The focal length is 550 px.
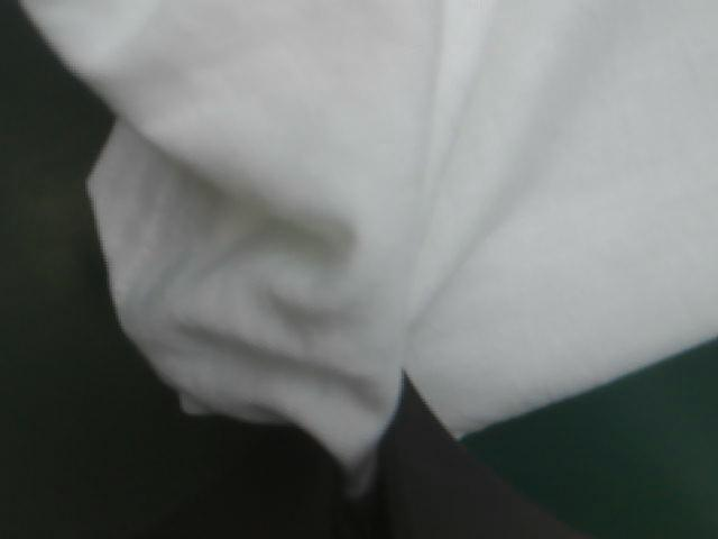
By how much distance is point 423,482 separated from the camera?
2.75 inches

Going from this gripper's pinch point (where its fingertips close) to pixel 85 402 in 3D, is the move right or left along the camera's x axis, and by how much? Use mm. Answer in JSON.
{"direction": "left", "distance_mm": 60}

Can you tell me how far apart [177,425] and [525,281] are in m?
0.082

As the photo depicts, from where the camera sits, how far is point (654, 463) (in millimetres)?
140

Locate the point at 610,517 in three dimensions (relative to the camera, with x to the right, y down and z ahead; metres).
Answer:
(0.066, 0.071, 0.144)

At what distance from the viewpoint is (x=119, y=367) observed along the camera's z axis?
0.392 feet

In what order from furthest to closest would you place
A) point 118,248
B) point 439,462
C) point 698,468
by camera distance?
1. point 698,468
2. point 118,248
3. point 439,462

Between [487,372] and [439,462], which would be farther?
[487,372]

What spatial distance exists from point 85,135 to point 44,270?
29mm

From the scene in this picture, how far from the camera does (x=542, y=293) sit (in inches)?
4.49

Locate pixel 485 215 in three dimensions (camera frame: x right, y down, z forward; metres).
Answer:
(0.026, -0.005, 0.111)

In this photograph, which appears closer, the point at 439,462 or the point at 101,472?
the point at 439,462

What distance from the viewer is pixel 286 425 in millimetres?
86

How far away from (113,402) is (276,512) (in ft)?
0.244

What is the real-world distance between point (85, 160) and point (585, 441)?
0.128m

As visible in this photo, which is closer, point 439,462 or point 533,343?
point 439,462

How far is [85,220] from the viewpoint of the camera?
109mm

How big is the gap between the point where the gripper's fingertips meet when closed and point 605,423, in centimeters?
6.2

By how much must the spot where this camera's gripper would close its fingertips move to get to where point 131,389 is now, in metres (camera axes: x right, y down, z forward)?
(-0.050, 0.001, 0.002)

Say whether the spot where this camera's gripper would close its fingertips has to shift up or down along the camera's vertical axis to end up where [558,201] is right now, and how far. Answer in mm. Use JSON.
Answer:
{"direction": "up", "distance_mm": 40}

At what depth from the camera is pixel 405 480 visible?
71mm

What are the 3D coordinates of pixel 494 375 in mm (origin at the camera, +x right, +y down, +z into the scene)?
(29, 27, 114)

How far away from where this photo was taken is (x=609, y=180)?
0.115 metres

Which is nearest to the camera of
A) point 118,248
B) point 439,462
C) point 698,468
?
point 439,462

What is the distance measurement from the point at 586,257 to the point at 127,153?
0.304 feet

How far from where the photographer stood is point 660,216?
11.5 cm

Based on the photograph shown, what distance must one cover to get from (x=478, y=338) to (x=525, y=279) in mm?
16
